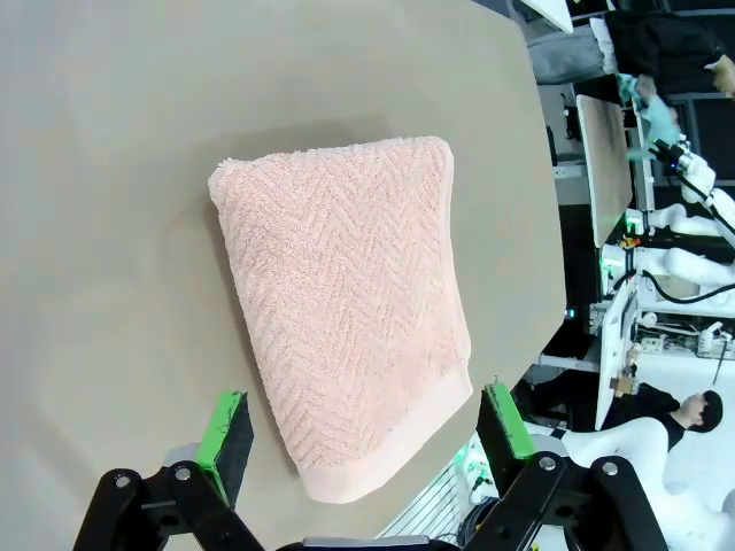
(1) From this vantage point, how far off is the folded towel near (346, 311) (centimeters)? Return JSON.
Solution: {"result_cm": 26.6}
(2) From the camera, how far is point (685, 215) (centimeters)? Return JSON.
Solution: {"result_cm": 186.6}
(3) how much further is point (718, 263) than point (283, 175) from the cam
Report lengths in centimeters. Return JSON.
Solution: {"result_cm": 107.5}
(4) From this vantage point, how far off is point (525, 282) (centimeters)? Return JSON.
Solution: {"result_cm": 63.1}
(5) camera to point (183, 100) distance pls
Report lengths in centimeters. Return JSON.
Solution: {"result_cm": 23.6}
(6) Please tell me whether point (701, 105) or point (636, 489) is farther from the camera. Return JSON.
Solution: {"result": "point (701, 105)"}
(7) From point (183, 100), how far is the folded towel near (346, 311) (centimeters)? Return JSON.
Solution: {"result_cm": 17.7}
